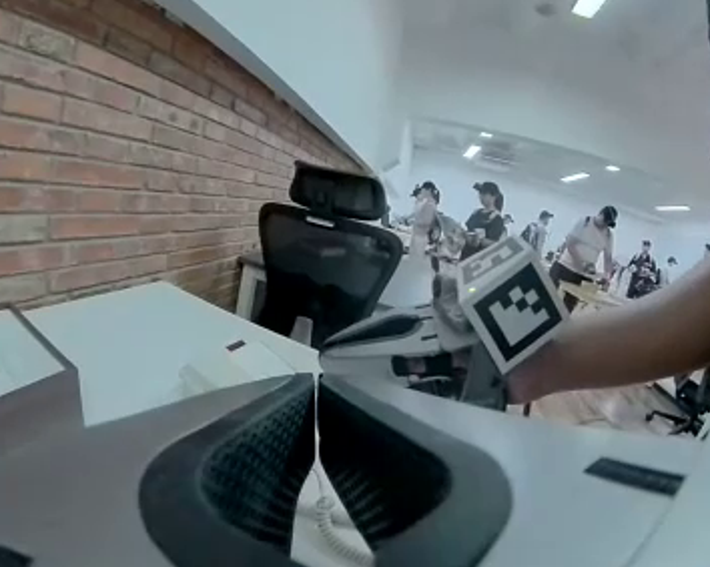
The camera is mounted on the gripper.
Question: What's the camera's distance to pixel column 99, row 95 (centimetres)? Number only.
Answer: 40.7

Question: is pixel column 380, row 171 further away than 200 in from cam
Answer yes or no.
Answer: no

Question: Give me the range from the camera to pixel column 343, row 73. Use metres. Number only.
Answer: 1.349

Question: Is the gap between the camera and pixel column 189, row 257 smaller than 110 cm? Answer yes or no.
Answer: yes

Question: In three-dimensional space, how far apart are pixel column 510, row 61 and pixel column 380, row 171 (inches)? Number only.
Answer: 70.5

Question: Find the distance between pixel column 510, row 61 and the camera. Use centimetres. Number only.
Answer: 239.8

